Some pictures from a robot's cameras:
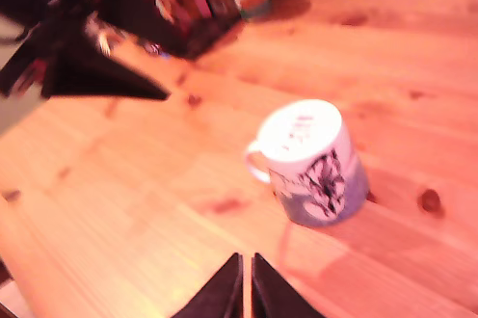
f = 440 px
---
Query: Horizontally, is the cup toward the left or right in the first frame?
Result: Right
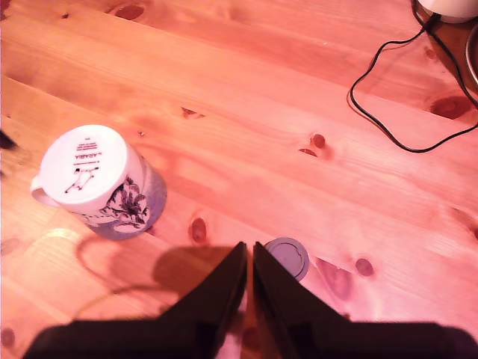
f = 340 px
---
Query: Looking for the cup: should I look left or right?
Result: Left
